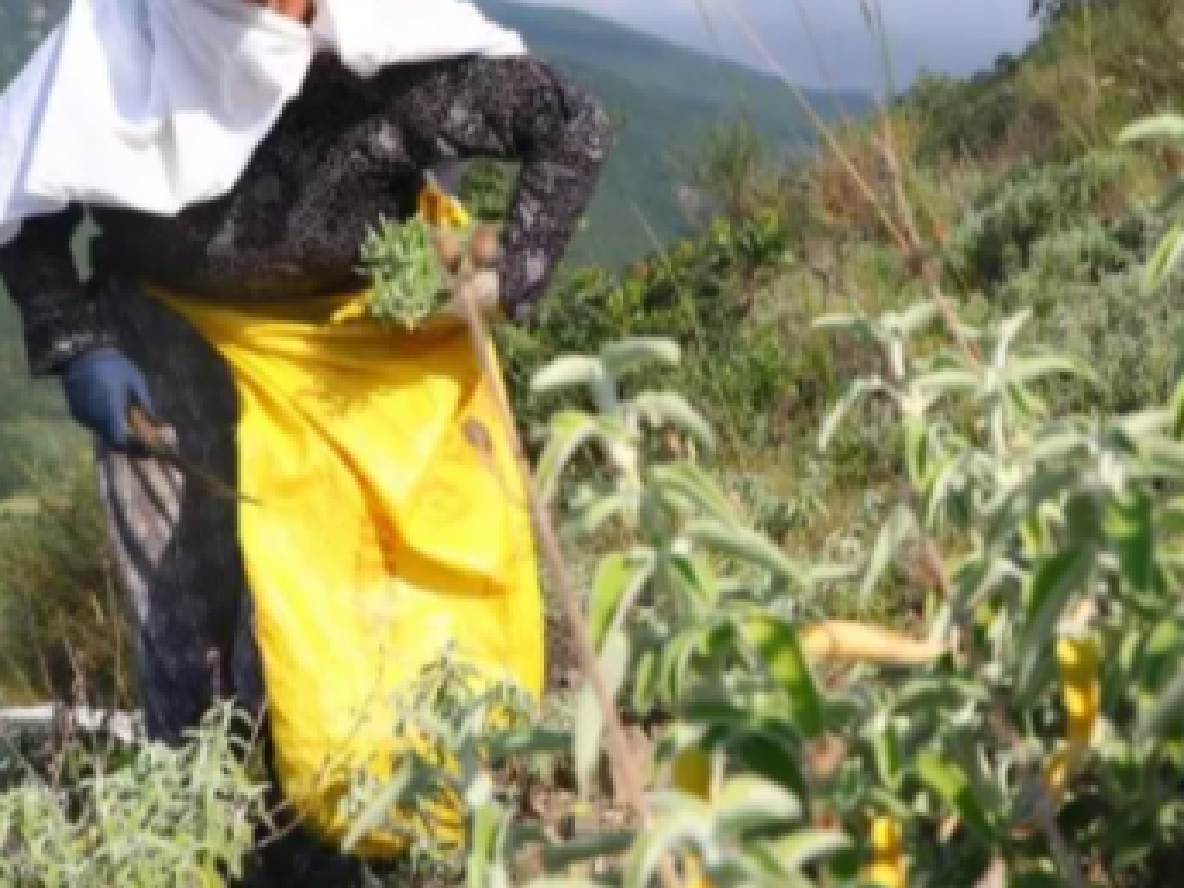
> Tell me how far into the scene the yellow plastic sack sits, measured from the camera. Use m.
3.85
> From the camera's point of view, is the white cloth head covering more than 6 m away? Yes or no?
no
> Guess how far the dark patterned jacket is from the lens. Use m.
3.84
> Find the depth of the spot at pixel <39, 173>. Use m.
3.71
> The spot at pixel <452, 53> is how far from the yellow plastic sack at <370, 531>? Use m.
0.65
> Distance between the dark patterned jacket at <332, 194> and the white cloth head covering at <201, 77> please
Use m.
0.23
> How far is the spot at pixel <452, 53> from me, looking through this camera? Use m.
3.83
> Based on this photo, what's the distance between the spot at pixel <60, 118> and the spot at pixel <39, 173>? Use m.
0.08
